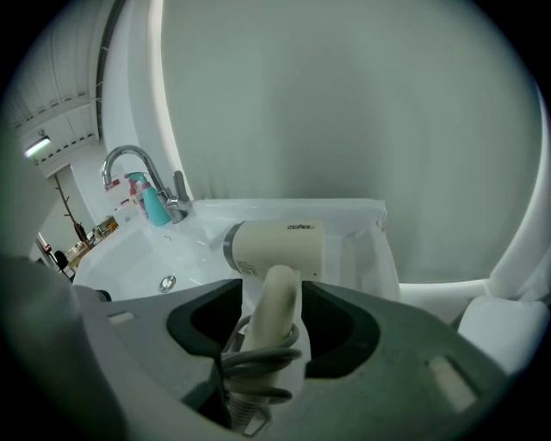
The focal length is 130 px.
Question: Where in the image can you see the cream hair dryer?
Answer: <276, 251>

